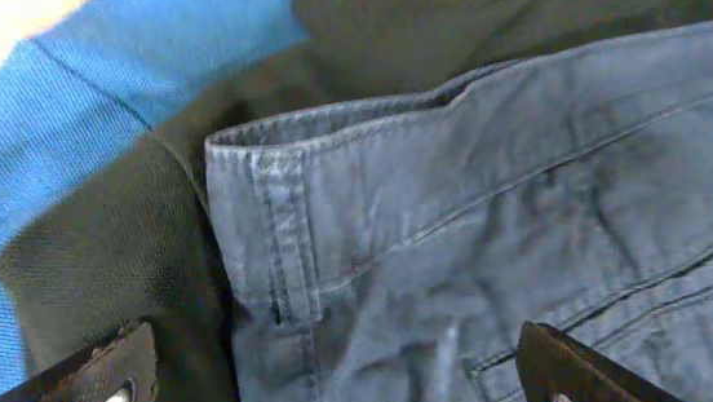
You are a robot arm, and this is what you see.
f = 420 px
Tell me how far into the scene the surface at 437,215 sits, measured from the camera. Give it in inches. The depth is 5.8 in.
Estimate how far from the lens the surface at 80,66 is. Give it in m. It's roughly 0.120 m from the lens.
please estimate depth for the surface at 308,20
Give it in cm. About 15.2 cm.
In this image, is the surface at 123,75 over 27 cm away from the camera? no
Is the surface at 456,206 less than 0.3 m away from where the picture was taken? yes
